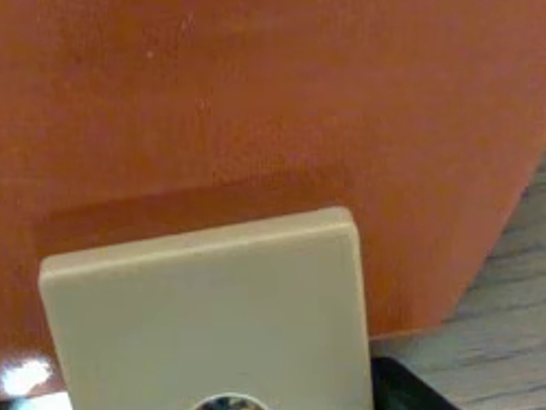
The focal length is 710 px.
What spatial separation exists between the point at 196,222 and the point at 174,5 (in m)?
0.03

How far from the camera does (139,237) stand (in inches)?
3.22

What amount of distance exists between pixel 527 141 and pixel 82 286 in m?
0.06

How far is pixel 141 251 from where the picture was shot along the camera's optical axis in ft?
0.24

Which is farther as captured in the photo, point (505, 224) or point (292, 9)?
point (505, 224)

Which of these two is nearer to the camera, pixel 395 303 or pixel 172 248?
pixel 172 248

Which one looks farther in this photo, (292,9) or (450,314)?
(450,314)

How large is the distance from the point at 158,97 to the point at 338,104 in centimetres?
2.0

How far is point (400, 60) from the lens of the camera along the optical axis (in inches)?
3.16

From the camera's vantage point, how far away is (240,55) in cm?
7.7

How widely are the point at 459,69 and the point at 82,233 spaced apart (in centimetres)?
4.7

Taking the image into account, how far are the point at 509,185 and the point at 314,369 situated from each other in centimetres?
3.4

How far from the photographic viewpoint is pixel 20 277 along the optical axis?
3.24 inches

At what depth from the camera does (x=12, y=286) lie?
0.08 meters

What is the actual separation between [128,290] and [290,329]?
1.8 cm

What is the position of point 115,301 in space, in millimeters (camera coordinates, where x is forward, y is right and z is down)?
(73, -16, 10)

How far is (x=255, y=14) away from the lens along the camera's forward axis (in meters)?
0.07

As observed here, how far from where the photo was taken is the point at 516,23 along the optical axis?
82 millimetres

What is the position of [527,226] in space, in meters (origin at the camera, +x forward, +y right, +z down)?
(0.098, 0.032, 0.003)

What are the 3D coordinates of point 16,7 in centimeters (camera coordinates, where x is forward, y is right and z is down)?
(7.0, -2.7, -2.1)

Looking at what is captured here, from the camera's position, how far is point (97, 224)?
81 mm
